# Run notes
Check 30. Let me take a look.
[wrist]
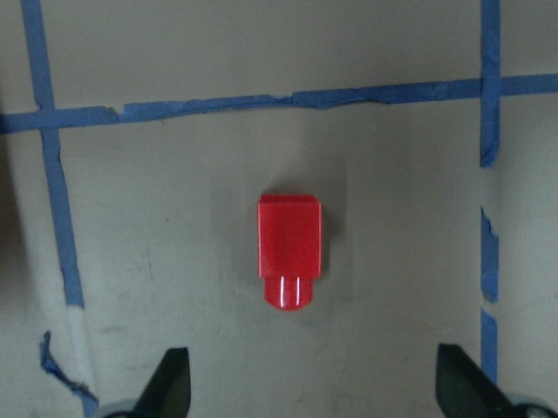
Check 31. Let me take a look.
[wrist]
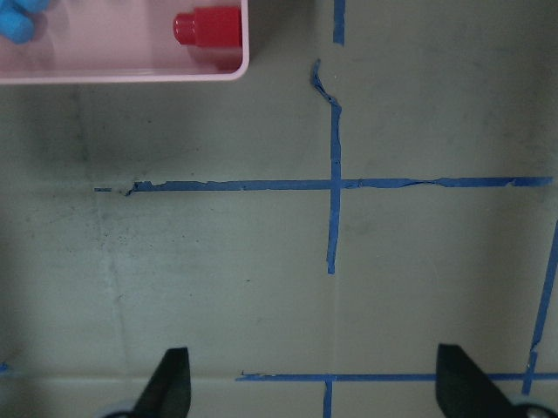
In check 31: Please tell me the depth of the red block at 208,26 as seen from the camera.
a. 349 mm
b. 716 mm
a

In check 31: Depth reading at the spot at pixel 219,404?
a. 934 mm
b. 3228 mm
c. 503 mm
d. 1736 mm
c

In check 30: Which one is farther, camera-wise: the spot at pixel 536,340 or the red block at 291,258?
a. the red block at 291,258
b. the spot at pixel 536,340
b

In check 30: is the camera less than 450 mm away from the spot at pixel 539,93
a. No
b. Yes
b

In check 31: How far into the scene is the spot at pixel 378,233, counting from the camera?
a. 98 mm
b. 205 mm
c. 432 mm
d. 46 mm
c

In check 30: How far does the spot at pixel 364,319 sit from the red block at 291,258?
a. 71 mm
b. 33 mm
a

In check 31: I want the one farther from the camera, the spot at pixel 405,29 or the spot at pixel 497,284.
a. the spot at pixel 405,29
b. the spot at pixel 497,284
b

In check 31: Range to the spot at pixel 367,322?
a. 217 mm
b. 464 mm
b

